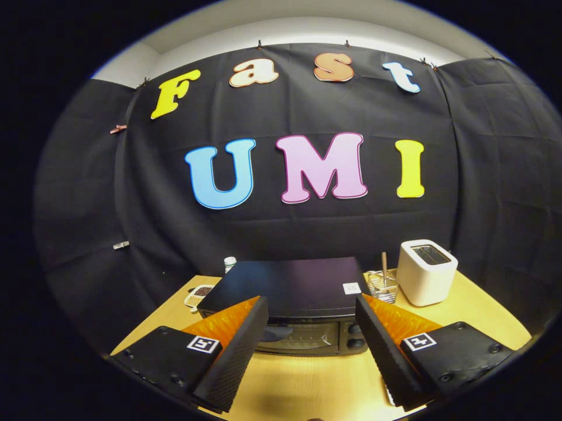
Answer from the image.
[INFO] the toaster oven located at x=291, y=293 → the small pale dish located at x=198, y=294 length: 17.6 inches
[INFO] the small pale sticker located at x=352, y=287 distance from the white slot toaster located at x=427, y=272: 9.3 inches
[INFO] depth of the toaster oven located at x=291, y=293: 13.0 inches
[INFO] depth of the small pale sticker located at x=352, y=287: 12.3 inches
[INFO] depth order the white slot toaster located at x=427, y=272 vs the small pale dish located at x=198, y=294 - farther: the small pale dish
[INFO] the surface at x=299, y=284 or the surface at x=357, y=344 farther away: the surface at x=299, y=284
[INFO] foreground pick, the surface at x=293, y=199 vs the surface at x=244, y=296: the surface at x=244, y=296
